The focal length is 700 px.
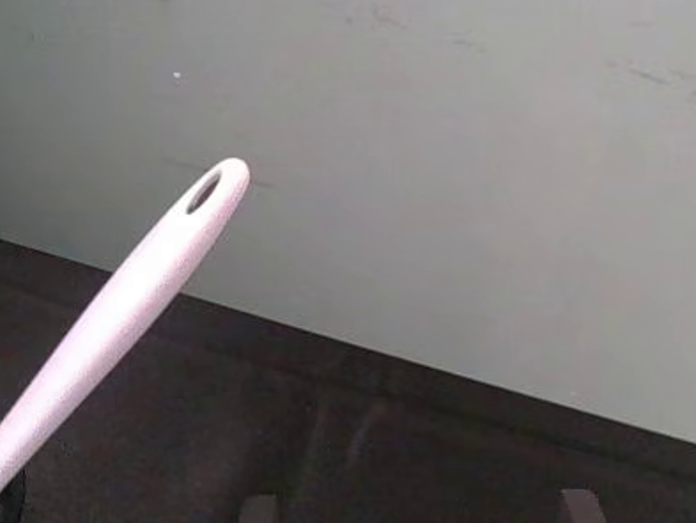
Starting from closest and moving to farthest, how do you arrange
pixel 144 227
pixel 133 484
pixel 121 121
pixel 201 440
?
pixel 133 484, pixel 201 440, pixel 121 121, pixel 144 227

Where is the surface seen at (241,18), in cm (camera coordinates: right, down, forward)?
(-10.0, -22.9, 65.8)

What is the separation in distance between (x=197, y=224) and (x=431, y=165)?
55.2 cm

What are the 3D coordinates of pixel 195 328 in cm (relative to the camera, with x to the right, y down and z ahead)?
(-8.5, 3.8, 39.3)

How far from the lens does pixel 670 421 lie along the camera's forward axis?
73.8 centimetres

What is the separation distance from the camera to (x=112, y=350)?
0.438 ft

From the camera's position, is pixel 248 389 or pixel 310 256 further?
pixel 310 256

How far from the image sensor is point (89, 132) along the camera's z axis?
0.752 metres

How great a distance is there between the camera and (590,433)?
357 mm

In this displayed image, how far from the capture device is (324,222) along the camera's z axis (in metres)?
0.731

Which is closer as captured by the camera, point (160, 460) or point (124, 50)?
point (160, 460)

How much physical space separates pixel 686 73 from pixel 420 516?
0.467 metres

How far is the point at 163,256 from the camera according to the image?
13.8 centimetres

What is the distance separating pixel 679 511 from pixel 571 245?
0.385m

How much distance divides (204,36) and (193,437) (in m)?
0.462

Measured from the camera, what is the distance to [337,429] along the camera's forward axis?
0.341m

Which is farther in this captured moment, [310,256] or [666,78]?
[310,256]

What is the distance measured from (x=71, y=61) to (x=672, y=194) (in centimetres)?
60.5

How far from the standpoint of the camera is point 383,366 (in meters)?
0.389

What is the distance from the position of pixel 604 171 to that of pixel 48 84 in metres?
0.570

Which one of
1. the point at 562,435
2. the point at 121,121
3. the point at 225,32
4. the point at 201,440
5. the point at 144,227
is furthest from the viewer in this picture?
the point at 144,227

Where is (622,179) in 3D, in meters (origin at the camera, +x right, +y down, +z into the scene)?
(0.254, -0.075, 0.634)

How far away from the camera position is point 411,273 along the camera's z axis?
0.733m
